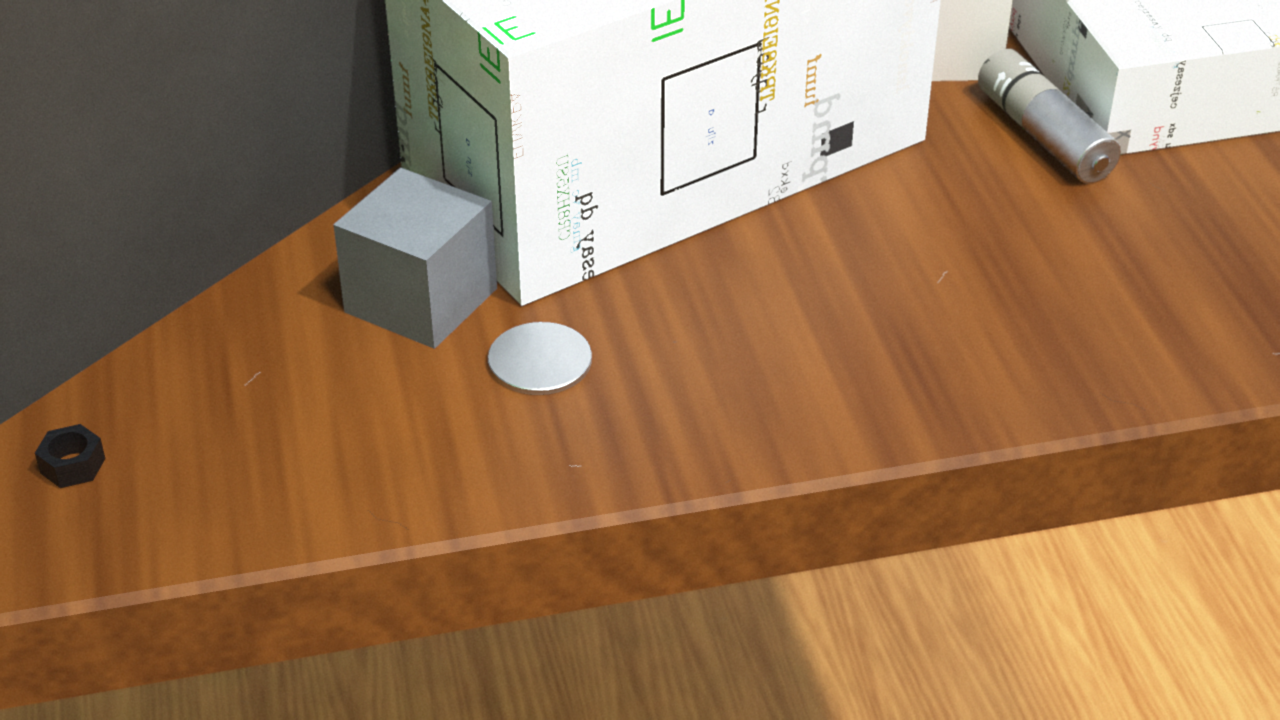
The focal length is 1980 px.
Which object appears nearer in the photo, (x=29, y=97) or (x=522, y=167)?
(x=29, y=97)

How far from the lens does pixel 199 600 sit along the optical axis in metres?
0.429

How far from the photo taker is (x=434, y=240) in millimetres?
474

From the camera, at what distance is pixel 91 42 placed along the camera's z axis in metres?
0.440

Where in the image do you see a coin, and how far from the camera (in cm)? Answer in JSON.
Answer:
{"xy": [539, 358], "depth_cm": 48.0}

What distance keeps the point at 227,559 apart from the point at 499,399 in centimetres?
7.7

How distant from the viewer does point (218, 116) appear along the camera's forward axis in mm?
482

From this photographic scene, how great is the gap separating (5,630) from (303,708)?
0.801 meters

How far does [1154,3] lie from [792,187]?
0.117m

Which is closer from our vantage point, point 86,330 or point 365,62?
point 86,330

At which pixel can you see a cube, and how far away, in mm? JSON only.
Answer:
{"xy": [416, 257], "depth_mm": 470}

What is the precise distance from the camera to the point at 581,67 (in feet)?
1.523

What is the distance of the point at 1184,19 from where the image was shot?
545 millimetres

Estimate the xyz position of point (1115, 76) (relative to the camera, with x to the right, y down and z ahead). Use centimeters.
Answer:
(12.7, -7.6, 53.1)

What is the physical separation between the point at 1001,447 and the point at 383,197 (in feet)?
0.529

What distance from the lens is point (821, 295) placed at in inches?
19.76

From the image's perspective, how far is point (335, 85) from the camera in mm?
511

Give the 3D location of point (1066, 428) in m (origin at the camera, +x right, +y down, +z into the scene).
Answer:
(0.100, 0.016, 0.464)
